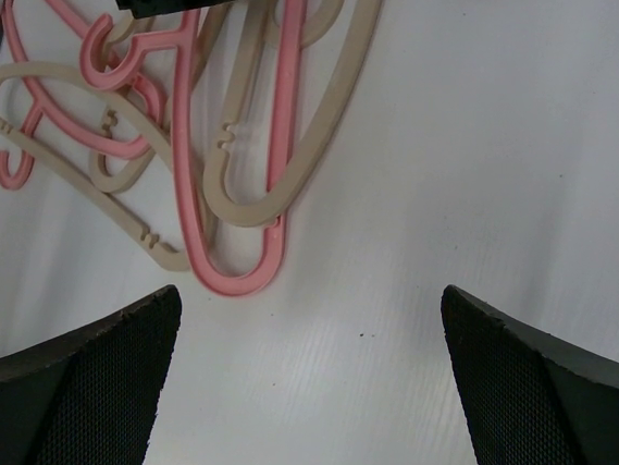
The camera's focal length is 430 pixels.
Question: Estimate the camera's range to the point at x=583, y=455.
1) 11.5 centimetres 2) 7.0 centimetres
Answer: 2

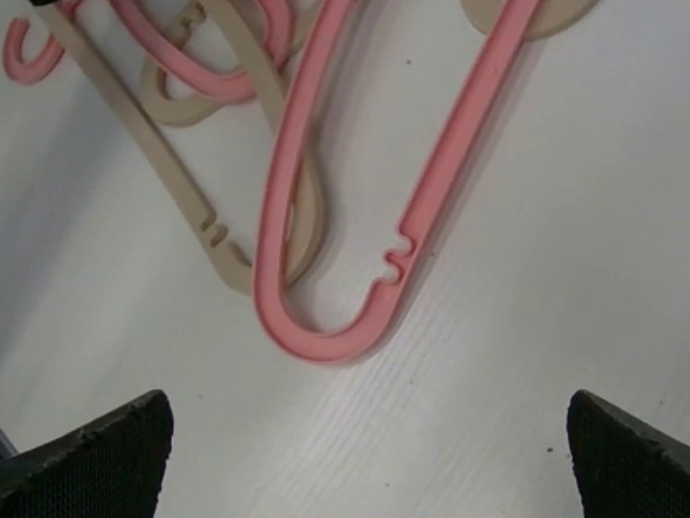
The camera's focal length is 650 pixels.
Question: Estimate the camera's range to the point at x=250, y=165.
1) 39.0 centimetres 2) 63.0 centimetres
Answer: 1

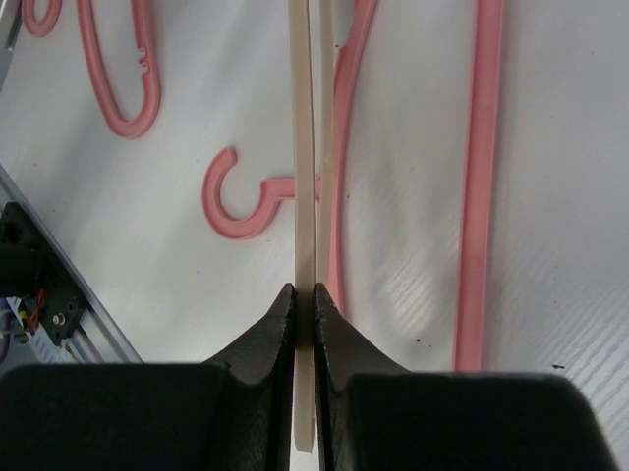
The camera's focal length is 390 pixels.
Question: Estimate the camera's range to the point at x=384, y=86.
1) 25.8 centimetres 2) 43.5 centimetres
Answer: 1

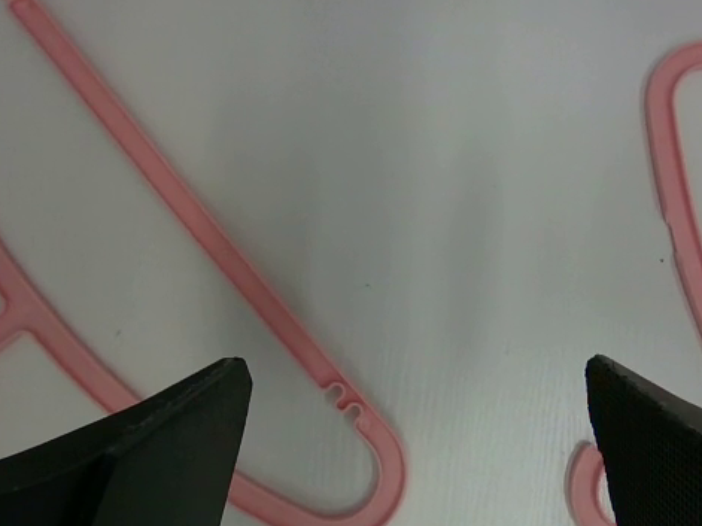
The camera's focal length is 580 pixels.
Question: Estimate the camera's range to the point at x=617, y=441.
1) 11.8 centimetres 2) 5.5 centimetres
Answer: 1

